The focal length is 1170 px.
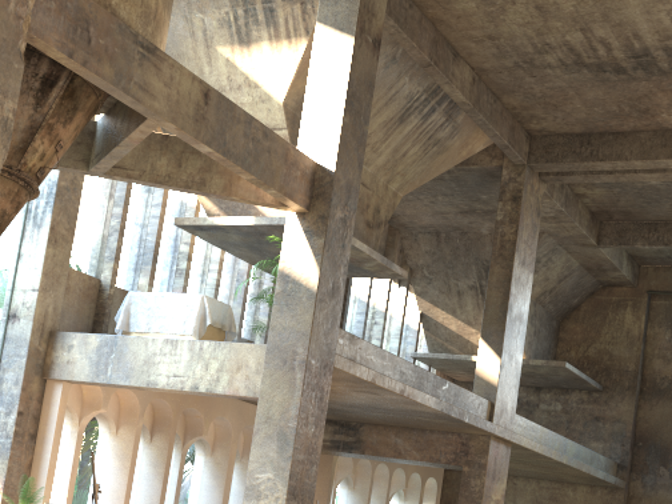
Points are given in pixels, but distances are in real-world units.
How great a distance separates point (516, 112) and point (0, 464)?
10.7 metres

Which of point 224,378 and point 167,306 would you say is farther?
point 167,306

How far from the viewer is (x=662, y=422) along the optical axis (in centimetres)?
2898

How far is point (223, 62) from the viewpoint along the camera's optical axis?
58.3 feet

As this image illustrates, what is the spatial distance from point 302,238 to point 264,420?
2.36 metres

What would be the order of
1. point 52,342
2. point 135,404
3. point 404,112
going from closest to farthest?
point 52,342 → point 135,404 → point 404,112

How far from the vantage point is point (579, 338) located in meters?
30.1

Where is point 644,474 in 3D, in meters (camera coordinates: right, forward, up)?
(7.41, 28.80, -5.38)

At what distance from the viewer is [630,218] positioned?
2621cm

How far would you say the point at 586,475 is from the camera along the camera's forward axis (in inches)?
1034

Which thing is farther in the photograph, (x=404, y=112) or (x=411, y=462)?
(x=411, y=462)

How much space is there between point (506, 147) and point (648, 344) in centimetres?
1048

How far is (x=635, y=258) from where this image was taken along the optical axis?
29.3m

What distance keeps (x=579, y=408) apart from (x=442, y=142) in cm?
1121

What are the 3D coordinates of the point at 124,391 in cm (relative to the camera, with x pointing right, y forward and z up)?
(-335, 1832, -220)

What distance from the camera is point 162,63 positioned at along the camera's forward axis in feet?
40.1

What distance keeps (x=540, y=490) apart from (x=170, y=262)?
107 feet

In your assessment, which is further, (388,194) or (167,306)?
(388,194)

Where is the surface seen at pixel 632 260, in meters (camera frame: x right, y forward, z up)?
(7.10, 29.37, -0.27)

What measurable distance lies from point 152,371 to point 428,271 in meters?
12.9

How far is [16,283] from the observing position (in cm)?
1701

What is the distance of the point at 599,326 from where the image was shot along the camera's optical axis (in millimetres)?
29995

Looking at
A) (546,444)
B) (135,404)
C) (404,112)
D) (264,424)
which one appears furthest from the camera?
(546,444)
